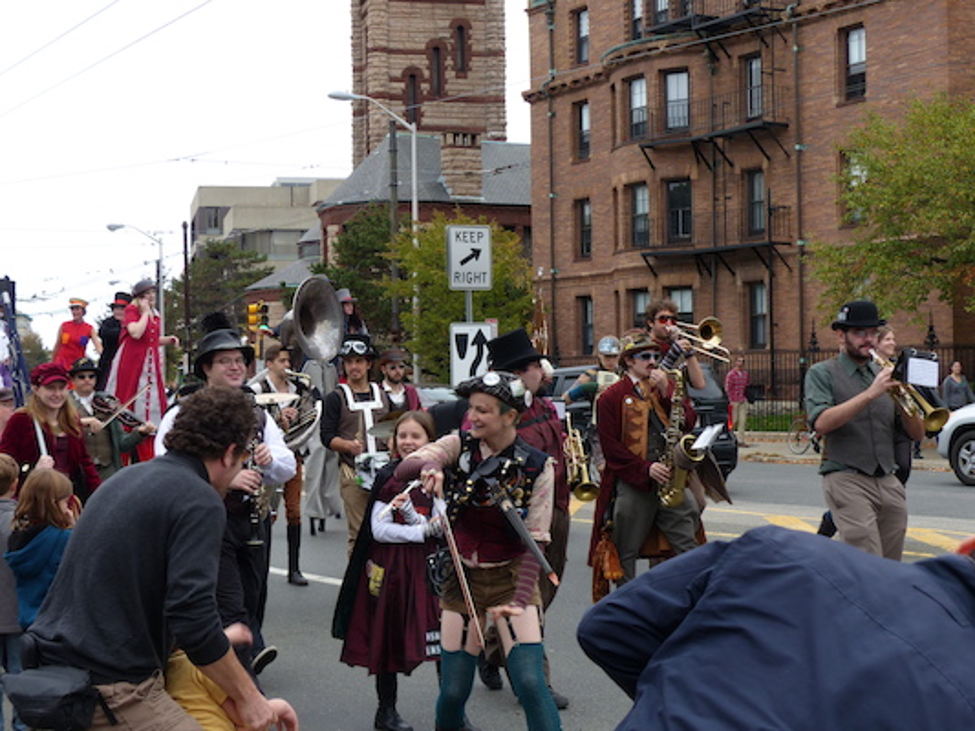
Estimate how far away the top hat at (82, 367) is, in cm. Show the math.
Edges: (69, 372), (97, 366)
Real span ≈ 22.4 cm
Span in the image = √((97 − 69)² + (372 − 366)²) = 29 px
Focal length ≈ 1550 px
Depth = focal length × real span ÷ span in the image = 1550 × 22.4 ÷ 29 = 1197.2 cm
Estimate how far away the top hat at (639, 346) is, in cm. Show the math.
Edges: (620, 353), (657, 344)
Real span ≈ 20.7 cm
Span in the image = √((657 − 620)² + (353 − 344)²) = 38 px
Depth = focal length × real span ÷ span in the image = 1550 × 20.7 ÷ 38 = 844.3 cm
